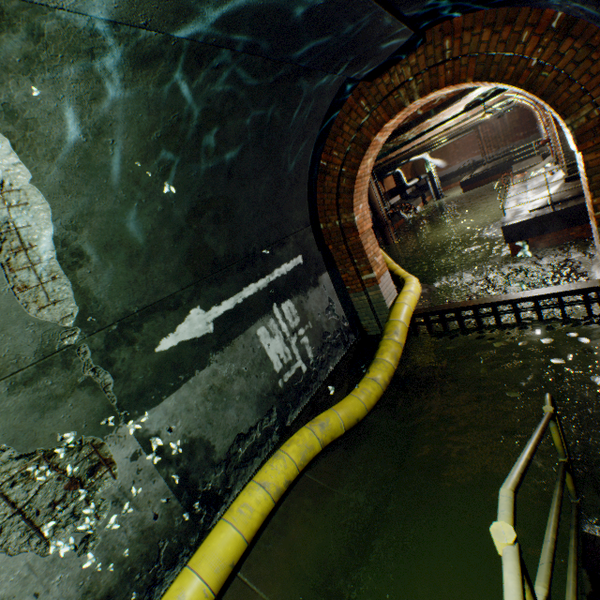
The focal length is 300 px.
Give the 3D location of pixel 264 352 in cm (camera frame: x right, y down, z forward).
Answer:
(-52, 78, 444)

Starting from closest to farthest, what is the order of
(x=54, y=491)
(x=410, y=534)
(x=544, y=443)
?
(x=54, y=491) < (x=410, y=534) < (x=544, y=443)

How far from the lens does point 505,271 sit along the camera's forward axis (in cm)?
1900

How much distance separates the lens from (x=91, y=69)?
1.90 metres

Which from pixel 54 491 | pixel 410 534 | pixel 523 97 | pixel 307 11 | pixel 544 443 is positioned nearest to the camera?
pixel 307 11

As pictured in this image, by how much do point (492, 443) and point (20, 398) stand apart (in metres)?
4.84

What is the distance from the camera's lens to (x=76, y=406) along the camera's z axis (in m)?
2.67

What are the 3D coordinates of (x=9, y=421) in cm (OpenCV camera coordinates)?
(-225, 94, 232)

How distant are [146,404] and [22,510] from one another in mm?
1116

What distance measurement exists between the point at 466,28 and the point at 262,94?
2704 mm

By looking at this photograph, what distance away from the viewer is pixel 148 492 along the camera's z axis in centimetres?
300

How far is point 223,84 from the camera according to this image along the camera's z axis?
274 centimetres

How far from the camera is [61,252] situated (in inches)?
97.2

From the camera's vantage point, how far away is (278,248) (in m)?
4.94

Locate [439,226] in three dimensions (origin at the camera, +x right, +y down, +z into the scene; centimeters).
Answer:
(1804, -954, 3888)

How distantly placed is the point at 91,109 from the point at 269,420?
154 inches

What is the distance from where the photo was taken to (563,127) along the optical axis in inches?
154

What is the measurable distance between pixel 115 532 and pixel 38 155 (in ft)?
10.4

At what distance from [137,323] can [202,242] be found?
1221 mm

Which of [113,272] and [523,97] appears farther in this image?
[523,97]

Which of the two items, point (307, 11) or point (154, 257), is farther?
point (154, 257)

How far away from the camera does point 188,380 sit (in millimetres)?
3510
